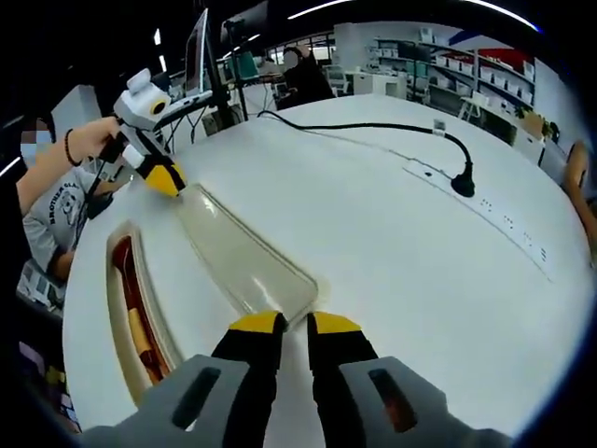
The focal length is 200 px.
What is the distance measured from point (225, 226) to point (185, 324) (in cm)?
10.6

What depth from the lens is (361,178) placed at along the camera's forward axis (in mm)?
224

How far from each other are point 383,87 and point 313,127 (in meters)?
3.146

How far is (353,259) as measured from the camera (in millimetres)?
148

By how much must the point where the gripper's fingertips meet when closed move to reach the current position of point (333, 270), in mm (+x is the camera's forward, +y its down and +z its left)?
(16, -20, -16)

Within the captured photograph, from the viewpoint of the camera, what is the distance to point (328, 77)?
2.665 metres

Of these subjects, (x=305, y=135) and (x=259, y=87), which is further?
(x=259, y=87)

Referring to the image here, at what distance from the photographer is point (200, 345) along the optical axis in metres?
0.108

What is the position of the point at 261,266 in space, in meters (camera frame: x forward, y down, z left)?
(0.154, 0.035, 0.028)

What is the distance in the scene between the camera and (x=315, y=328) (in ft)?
0.285

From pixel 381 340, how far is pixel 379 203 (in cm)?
13.5

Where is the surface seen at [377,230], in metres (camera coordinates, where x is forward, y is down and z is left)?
(0.165, 0.006, -0.072)

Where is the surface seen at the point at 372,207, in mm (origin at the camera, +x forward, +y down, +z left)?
(187, -16, -76)

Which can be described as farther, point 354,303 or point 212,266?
point 212,266

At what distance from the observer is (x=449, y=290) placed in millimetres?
112

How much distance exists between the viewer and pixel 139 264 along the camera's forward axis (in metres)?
0.164

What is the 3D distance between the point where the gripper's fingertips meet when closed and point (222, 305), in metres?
0.068

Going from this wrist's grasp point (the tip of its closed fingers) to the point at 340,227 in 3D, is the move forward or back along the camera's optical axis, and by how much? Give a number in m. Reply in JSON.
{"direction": "forward", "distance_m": 0.046}

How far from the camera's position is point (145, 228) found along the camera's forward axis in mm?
213

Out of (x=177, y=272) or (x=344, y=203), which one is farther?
(x=344, y=203)

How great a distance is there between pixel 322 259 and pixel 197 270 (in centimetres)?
11.0

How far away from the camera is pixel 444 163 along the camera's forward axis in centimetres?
23.7

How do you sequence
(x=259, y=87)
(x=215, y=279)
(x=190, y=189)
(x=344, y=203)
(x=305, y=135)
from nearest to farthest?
(x=215, y=279) → (x=344, y=203) → (x=190, y=189) → (x=305, y=135) → (x=259, y=87)

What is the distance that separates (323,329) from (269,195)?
165 mm

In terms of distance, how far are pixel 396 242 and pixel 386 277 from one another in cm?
3.7

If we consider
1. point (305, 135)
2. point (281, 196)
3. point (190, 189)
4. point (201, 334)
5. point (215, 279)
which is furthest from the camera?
point (305, 135)

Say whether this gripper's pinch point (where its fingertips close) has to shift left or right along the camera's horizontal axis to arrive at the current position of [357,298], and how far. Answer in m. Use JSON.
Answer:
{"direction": "right", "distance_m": 0.031}
